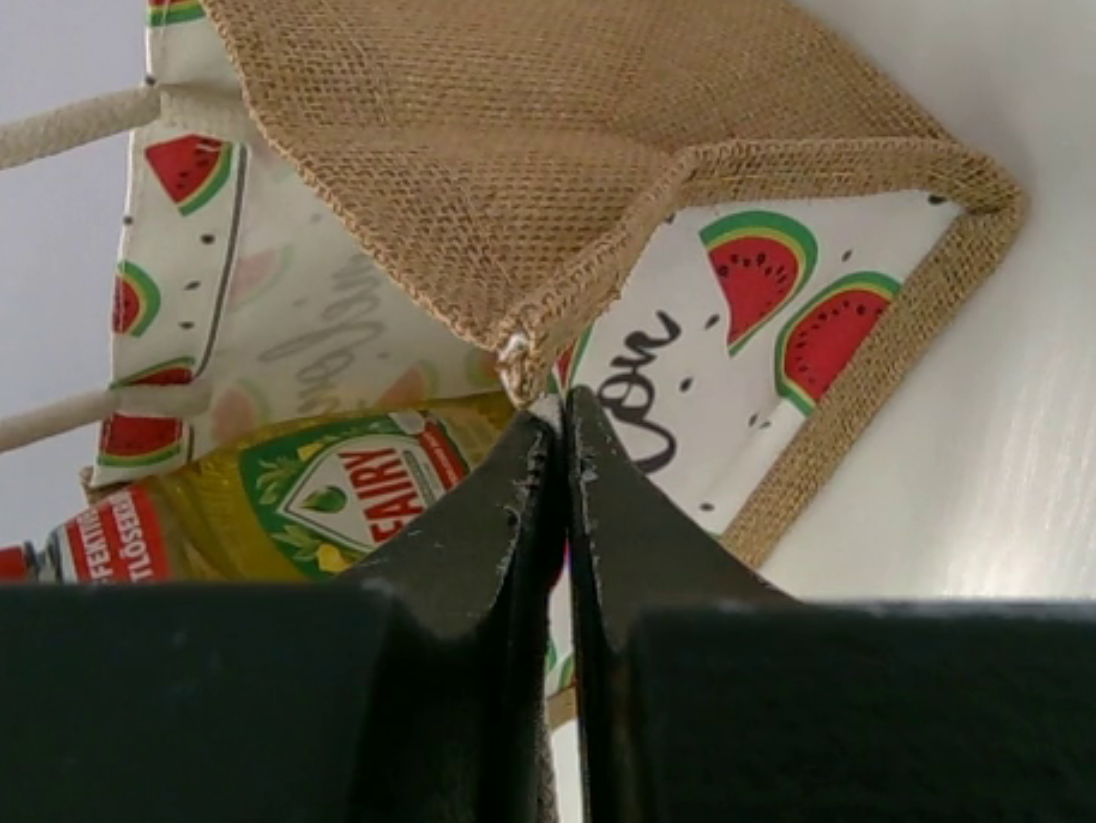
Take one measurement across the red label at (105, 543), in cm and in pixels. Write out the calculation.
Actual span ~ 2.5 cm
Edge pixels: (70, 552), (158, 530)
Span in pixels = sqrt((158 - 70)**2 + (552 - 530)**2) = 91 px
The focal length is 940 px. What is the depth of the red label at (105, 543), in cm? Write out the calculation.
Distance = focal length * actual span / span in pixels = 940 * 2.5 / 91 = 25.8 cm
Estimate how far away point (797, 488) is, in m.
0.26
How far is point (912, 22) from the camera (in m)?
0.22
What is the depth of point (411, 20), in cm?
18.8
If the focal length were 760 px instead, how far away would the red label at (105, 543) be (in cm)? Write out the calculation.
Distance = focal length * actual span / span in pixels = 760 * 2.5 / 91 = 20.9 cm
